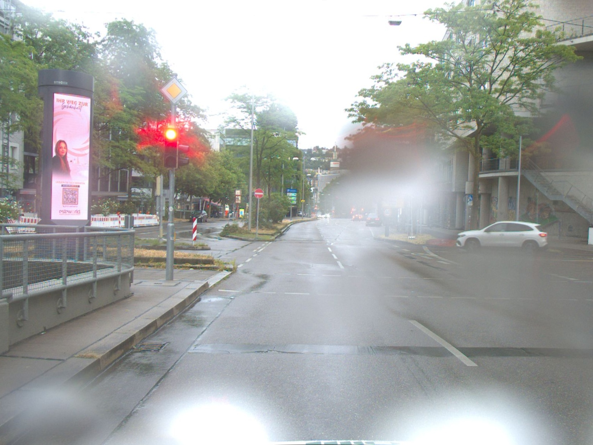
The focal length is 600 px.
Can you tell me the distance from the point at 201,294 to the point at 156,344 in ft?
13.9

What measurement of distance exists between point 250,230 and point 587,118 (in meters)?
25.7

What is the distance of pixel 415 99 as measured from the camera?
3410 centimetres

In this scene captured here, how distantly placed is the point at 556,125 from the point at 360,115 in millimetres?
15559

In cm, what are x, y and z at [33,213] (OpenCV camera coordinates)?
(-1919, -66, 4451)

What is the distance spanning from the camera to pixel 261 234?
138 feet

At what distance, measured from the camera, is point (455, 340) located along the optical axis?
7.59 meters

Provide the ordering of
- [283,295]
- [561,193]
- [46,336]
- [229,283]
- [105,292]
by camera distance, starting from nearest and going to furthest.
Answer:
[46,336] → [105,292] → [283,295] → [229,283] → [561,193]

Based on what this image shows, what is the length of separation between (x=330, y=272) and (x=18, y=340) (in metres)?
11.3

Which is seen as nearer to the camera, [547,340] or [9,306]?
[9,306]

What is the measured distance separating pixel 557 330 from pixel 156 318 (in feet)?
18.7

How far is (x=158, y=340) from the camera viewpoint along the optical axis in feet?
24.5

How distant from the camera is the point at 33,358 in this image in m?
5.92

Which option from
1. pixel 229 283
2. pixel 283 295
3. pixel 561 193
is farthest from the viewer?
pixel 561 193

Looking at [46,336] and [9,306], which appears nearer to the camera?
[9,306]

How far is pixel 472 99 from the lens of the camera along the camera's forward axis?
96.8 ft

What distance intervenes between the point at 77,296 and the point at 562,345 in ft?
20.7

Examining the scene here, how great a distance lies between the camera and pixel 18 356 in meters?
5.97

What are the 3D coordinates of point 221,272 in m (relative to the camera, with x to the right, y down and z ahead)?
(-1.99, 1.26, 15.92)

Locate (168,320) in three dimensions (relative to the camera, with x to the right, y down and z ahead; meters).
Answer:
(-1.88, 1.37, 8.89)

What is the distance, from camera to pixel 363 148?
136ft

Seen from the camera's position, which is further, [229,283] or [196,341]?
[229,283]

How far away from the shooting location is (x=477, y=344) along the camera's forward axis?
7.64 meters
